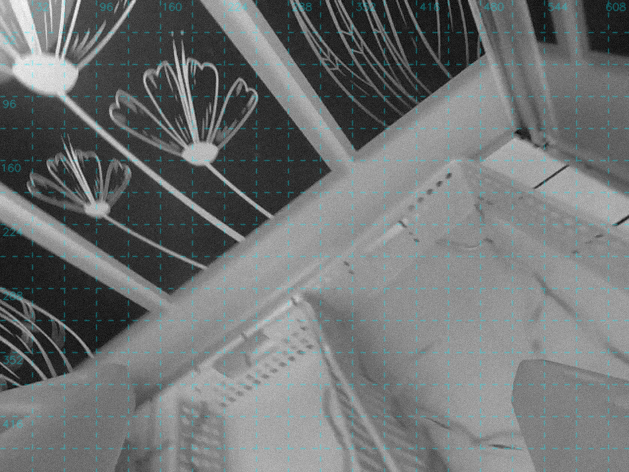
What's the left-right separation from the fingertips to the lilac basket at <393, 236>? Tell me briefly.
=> Probably 95 mm to the right.
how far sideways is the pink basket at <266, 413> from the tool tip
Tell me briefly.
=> Around 64 mm to the left.
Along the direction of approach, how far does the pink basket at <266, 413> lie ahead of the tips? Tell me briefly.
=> Looks like 272 mm.
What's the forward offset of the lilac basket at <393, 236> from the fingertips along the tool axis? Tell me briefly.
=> Looks like 366 mm.
